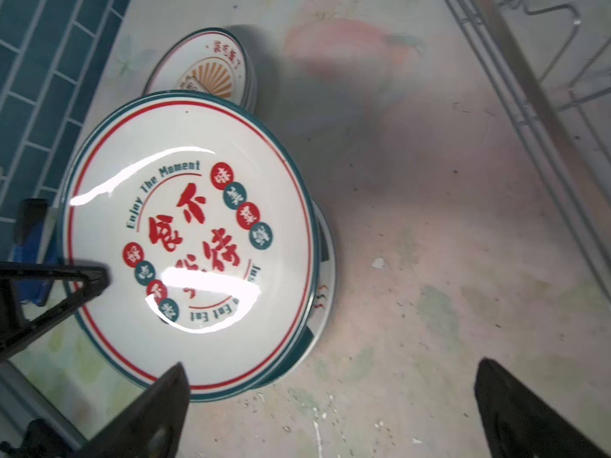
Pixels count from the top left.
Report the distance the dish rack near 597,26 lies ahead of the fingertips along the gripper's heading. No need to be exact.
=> 23 cm.
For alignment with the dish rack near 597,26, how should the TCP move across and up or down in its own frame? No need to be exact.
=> 23 cm right, 11 cm up.
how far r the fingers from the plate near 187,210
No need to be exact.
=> 16 cm.
